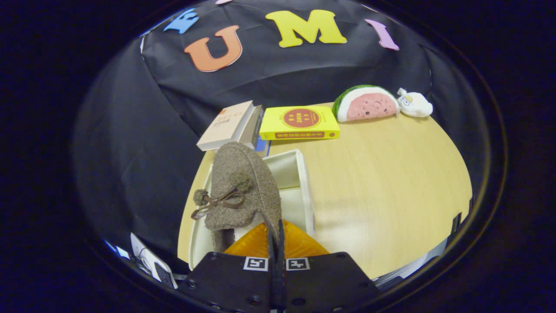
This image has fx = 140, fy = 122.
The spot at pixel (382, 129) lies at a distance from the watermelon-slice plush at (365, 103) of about 12.9 centimetres.
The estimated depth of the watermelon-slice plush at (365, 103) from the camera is 40.6 centimetres.
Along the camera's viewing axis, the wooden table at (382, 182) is 29.8 centimetres out.
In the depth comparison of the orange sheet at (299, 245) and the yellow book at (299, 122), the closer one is the orange sheet.
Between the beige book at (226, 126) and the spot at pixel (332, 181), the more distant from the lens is the beige book at (226, 126).
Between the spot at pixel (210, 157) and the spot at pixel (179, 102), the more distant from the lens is the spot at pixel (179, 102).
